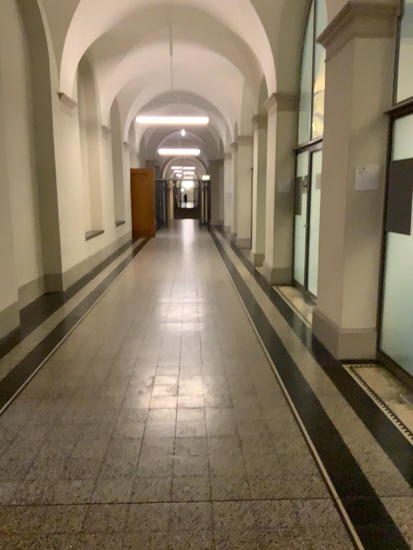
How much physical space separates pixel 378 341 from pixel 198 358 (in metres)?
1.71

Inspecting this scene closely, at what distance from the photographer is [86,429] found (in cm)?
295

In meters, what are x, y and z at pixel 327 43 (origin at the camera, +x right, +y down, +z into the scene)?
(1.05, -2.02, 4.02)

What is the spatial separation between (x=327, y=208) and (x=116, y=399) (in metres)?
2.46

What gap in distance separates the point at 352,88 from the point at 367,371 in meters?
2.42

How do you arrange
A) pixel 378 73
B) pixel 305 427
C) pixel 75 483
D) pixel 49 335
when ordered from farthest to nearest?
1. pixel 49 335
2. pixel 378 73
3. pixel 305 427
4. pixel 75 483

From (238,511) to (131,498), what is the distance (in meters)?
0.54

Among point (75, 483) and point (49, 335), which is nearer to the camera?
point (75, 483)

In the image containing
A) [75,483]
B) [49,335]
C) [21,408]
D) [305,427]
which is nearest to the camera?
[75,483]

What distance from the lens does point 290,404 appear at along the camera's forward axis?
3322 millimetres

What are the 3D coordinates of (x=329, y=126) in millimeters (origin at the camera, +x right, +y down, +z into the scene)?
(1092, -1317, 4109)

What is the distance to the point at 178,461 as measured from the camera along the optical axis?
260 centimetres

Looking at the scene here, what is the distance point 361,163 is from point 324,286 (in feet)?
3.84

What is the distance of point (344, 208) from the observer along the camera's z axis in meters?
4.06

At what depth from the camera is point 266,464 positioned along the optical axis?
2.59m

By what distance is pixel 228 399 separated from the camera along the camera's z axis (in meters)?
3.39

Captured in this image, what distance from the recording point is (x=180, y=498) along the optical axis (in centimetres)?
230

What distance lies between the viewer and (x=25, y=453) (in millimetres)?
2701

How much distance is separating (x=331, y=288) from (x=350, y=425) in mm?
1566

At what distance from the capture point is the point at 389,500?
7.46 feet

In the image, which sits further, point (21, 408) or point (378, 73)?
point (378, 73)

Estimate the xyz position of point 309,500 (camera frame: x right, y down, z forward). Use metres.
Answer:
(0.51, 1.13, 2.28)
